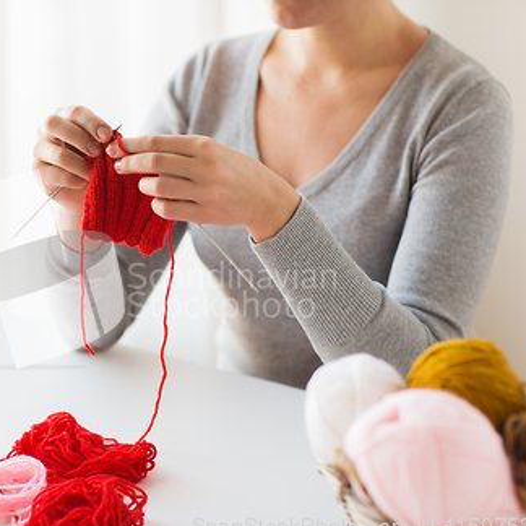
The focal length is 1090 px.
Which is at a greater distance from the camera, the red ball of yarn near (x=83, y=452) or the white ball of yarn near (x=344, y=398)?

The red ball of yarn

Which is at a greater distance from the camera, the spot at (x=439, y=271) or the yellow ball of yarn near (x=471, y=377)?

The spot at (x=439, y=271)

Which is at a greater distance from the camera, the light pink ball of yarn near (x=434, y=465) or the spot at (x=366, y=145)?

The spot at (x=366, y=145)

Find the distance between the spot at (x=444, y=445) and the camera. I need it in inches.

30.6 in

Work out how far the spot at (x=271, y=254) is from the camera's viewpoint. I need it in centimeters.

117.7 cm

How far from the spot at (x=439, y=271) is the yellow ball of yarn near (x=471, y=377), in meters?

0.503 m

